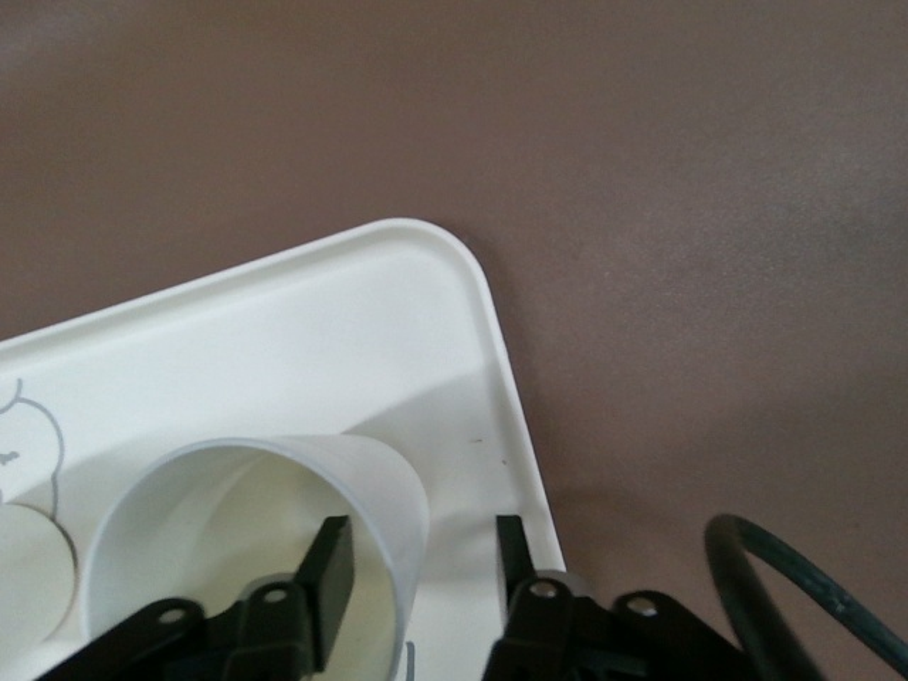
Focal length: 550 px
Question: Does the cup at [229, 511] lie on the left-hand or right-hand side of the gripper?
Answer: left

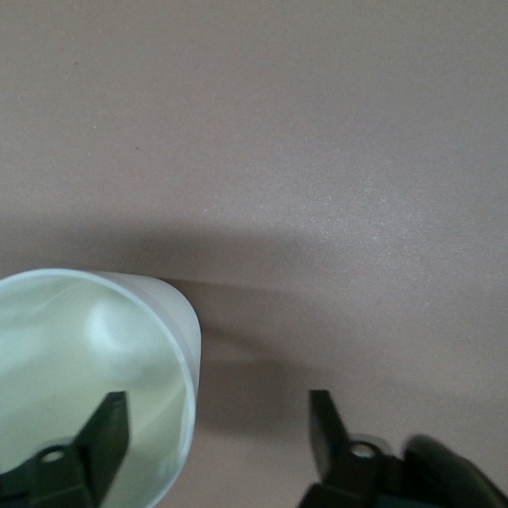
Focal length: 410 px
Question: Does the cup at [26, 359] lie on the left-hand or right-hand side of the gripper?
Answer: left

